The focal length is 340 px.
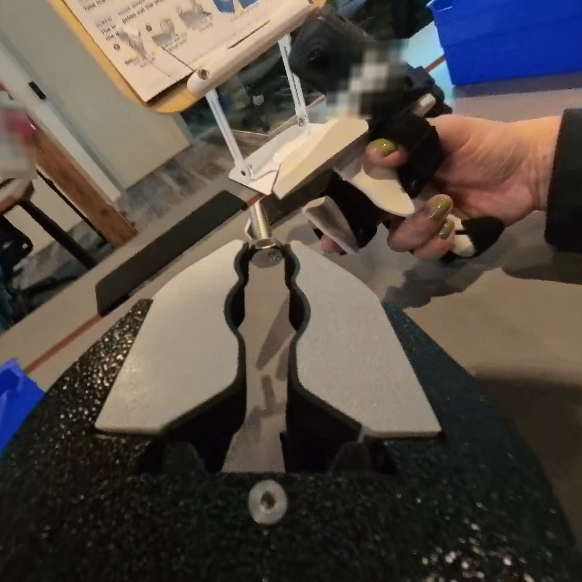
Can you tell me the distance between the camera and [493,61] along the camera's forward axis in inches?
15.51

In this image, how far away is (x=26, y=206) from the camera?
5.039 ft

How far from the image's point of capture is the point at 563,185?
0.202 m

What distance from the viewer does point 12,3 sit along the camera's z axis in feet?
7.769

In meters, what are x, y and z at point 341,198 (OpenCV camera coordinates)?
(0.031, -0.061, 0.214)

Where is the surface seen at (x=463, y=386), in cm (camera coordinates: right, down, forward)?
(3.6, 2.0, 7.7)

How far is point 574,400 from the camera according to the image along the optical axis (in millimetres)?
179

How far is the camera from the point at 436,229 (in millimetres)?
212

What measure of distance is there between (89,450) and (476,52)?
1.717 ft

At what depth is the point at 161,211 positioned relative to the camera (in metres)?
2.542

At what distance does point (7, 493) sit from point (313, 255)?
95 millimetres

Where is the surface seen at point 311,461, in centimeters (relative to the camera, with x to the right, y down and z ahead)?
(1.0, 9.8, 20.7)

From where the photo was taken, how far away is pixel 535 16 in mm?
335

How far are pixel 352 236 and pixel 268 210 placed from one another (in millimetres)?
61

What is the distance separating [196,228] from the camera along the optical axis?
487mm

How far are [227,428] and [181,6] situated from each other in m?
0.449
